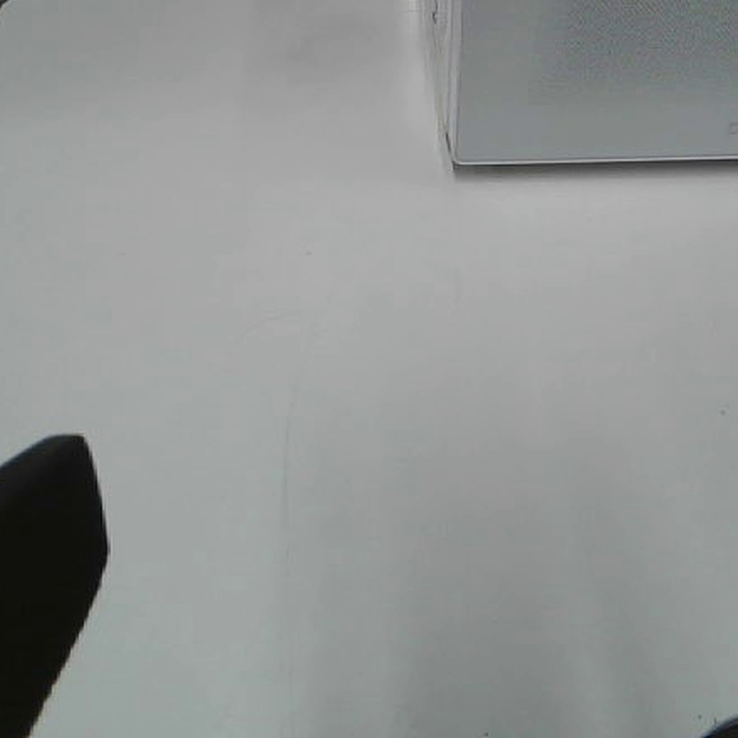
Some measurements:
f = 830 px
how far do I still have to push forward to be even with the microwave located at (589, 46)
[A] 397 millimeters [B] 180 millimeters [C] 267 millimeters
A
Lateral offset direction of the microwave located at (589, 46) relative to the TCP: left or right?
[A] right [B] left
A
